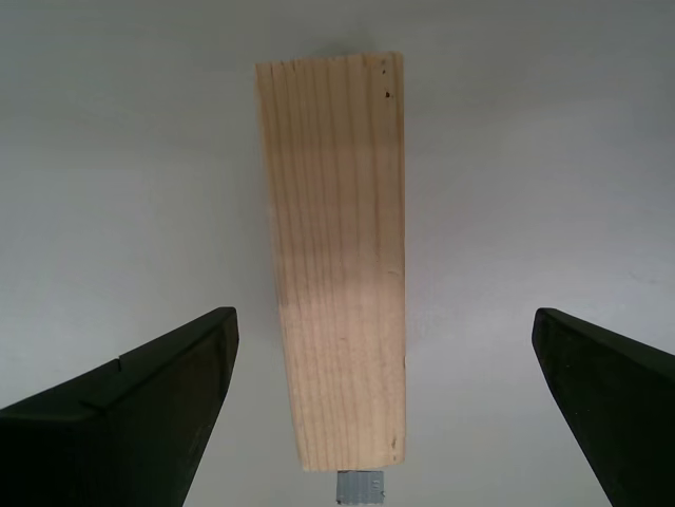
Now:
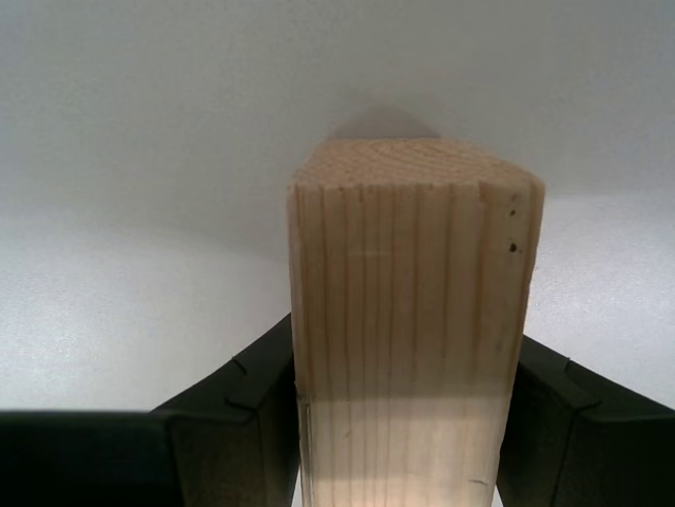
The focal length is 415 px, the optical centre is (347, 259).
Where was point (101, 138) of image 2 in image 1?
[136, 82]
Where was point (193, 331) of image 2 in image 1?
[204, 235]
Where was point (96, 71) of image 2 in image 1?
[132, 32]
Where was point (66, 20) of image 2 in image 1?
out of view
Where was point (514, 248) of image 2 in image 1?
[388, 95]
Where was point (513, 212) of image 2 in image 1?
[384, 71]
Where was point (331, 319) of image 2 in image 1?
[282, 148]
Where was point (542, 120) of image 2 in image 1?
[458, 56]
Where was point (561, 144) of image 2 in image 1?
[474, 74]
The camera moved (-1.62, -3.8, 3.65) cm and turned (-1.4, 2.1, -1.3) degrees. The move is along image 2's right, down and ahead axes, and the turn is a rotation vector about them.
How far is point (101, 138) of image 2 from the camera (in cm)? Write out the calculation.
Same point in image 1: (136, 82)
Lens distortion: small
Corrected for the turn = (136, 82) rotated by (1.4, -2.1, 1.3) degrees = (118, 61)
Shift in y = 61 - 138 = -77 px
Pixels from centre = 61 - 259 = -198 px
Depth = (focal length * move down - pixels from centre * move ahead) / shift = (415 * (-3.8) - (-198) * 3.65) / (-77) = (-1577 - (-722.7)) / (-77) = -854.3 / (-77) = 11.1 cm
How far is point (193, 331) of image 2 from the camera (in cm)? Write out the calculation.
Same point in image 1: (204, 235)
Lens distortion: small
Corrected for the turn = (204, 235) rotated by (1.4, -2.1, 1.3) degrees = (187, 221)
Shift in y = 221 - 331 = -110 px
Pixels from centre = 221 - 259 = -38 px
Depth = (focal length * move down - pixels from centre * move ahead) / shift = (415 * (-3.8) - (-38) * 3.65) / (-110) = (-1577 - (-138.7)) / (-110) = -1438.3 / (-110) = 13.1 cm
